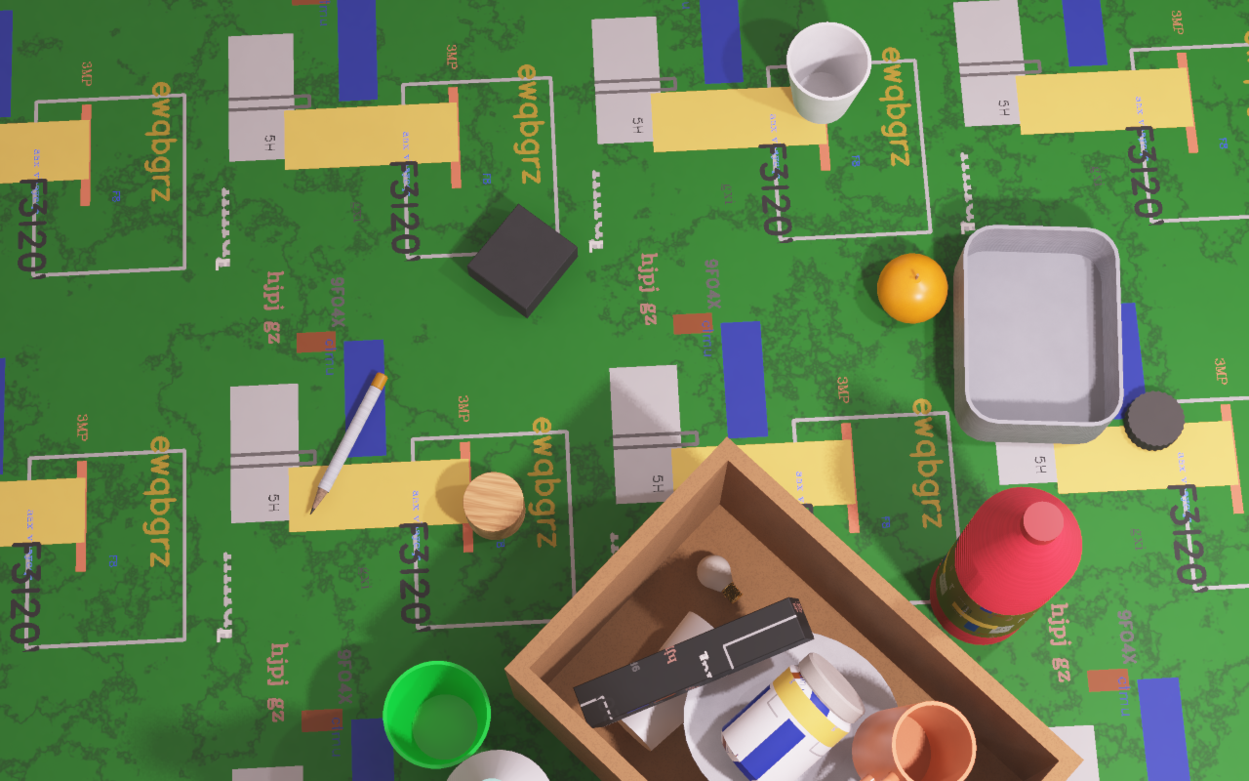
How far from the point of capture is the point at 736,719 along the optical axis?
5.875 feet

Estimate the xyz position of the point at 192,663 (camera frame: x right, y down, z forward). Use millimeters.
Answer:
(-374, 236, 1961)

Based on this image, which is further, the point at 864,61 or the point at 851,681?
the point at 864,61

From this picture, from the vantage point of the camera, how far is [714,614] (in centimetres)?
196.9

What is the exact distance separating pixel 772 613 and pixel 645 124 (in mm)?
521

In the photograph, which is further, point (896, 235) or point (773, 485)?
point (896, 235)

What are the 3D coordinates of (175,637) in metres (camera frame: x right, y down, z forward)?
(-0.391, 0.215, 1.967)

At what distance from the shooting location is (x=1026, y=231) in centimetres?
200.3

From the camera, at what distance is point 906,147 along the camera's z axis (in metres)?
2.086

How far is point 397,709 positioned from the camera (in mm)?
1892

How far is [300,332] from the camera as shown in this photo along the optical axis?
204.0cm

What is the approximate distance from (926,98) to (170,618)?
0.833 metres

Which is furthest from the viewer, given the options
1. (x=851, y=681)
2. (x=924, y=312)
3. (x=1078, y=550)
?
(x=924, y=312)

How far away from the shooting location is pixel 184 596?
77.81 inches

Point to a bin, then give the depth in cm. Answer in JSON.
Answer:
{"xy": [1037, 335], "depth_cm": 203.6}

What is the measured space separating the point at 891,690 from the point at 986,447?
23.5 cm

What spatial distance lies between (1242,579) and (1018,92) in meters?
0.491

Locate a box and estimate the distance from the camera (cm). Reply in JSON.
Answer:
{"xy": [522, 261], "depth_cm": 202.6}

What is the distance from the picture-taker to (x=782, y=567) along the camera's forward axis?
6.496 feet
